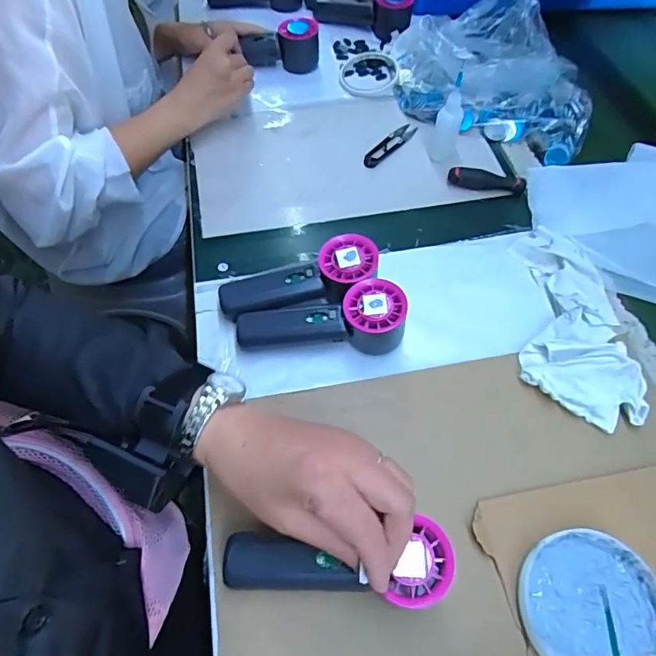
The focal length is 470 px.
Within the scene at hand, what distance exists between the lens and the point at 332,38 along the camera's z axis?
0.77 metres

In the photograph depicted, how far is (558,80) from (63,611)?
2.586 ft

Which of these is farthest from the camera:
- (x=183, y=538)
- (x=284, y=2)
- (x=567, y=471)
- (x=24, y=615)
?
(x=284, y=2)

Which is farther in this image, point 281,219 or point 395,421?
point 281,219

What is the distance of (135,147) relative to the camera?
582 millimetres

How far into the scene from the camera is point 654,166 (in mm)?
551

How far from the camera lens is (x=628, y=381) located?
0.42m

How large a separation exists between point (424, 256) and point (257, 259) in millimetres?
184

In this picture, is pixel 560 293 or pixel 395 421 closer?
pixel 395 421

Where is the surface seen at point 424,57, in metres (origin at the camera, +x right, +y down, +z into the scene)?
(0.133, -0.376, 0.647)

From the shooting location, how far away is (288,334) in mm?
433

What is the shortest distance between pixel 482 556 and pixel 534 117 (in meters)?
0.54

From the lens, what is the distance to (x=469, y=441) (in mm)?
412

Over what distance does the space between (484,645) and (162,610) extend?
0.26 meters

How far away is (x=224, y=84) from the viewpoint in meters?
0.56

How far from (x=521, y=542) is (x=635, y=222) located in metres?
0.37

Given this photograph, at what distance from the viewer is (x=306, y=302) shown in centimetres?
44.3

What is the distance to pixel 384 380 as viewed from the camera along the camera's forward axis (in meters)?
0.44

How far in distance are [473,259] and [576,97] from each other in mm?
329

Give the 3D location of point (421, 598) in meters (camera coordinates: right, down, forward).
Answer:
(0.061, 0.176, 0.307)

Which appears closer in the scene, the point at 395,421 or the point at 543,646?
the point at 543,646

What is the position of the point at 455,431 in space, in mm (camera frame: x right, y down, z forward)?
(113, 91, 417)

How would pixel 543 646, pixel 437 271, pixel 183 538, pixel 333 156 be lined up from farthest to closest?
pixel 333 156
pixel 437 271
pixel 183 538
pixel 543 646
